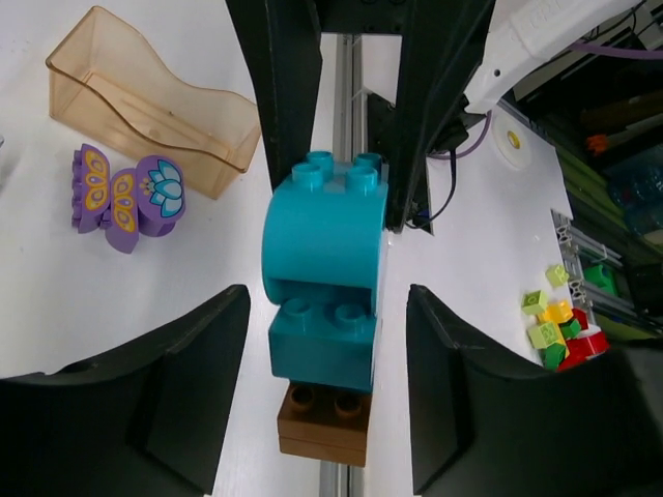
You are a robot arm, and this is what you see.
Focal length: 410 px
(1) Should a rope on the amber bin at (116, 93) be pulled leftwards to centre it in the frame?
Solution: No.
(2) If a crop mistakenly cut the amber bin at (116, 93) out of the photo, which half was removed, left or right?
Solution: Left.
